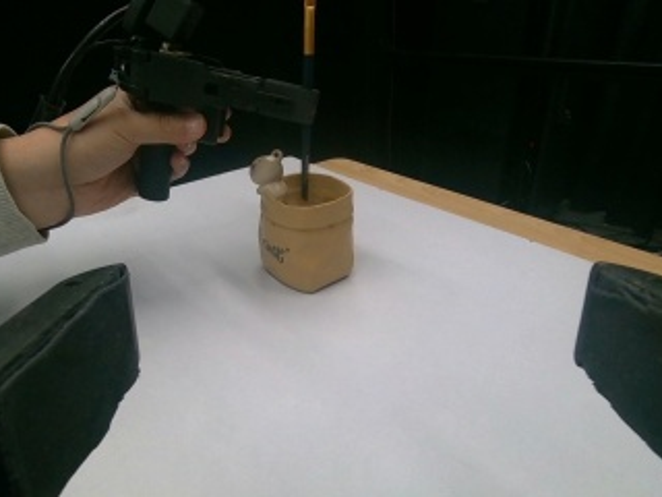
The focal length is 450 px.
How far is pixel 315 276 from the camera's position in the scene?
359 millimetres

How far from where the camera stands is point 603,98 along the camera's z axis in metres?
1.851

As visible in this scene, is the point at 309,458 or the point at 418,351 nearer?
the point at 309,458

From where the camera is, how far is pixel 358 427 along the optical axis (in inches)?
9.77

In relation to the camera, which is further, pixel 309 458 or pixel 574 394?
pixel 574 394

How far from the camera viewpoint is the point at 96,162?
0.304 meters

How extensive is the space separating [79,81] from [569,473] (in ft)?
3.708

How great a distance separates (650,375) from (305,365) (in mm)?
239

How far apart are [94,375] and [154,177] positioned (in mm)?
294

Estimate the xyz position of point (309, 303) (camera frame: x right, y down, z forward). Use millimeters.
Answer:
(-17, 43, 356)

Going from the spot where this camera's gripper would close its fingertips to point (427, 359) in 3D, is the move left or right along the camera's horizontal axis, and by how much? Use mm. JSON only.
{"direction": "right", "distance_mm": 58}

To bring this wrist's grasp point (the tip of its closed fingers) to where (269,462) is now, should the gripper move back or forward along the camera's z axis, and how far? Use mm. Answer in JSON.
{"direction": "forward", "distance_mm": 116}

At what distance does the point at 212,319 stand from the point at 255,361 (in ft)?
0.196

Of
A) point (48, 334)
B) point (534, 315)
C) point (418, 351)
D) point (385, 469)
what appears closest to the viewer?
point (48, 334)

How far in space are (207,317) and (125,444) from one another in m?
0.115

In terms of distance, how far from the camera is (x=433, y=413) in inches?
10.13

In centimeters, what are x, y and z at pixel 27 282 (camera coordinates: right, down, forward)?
(-26.4, 3.0, 38.0)

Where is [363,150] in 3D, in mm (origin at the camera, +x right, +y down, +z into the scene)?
(113, -350, 1608)

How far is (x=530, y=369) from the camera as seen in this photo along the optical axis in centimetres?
28.9

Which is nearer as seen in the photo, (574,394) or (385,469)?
(385,469)

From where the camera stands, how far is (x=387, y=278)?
386 mm

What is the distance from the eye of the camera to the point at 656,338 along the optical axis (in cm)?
6.8

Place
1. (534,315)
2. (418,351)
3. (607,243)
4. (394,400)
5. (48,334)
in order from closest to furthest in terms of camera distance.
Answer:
(48,334) → (394,400) → (418,351) → (534,315) → (607,243)

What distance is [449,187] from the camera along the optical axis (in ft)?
5.644

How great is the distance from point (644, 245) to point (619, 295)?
214.7 centimetres

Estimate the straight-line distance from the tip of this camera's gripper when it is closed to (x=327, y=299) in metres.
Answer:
0.249

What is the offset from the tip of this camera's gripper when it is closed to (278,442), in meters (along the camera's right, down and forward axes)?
(-0.033, 0.097, 0.127)
